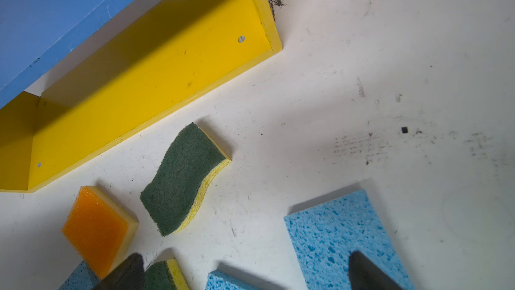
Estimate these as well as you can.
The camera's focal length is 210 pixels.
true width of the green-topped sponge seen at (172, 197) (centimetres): 6.5
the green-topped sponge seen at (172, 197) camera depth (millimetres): 238
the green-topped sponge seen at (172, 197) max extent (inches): 4.4
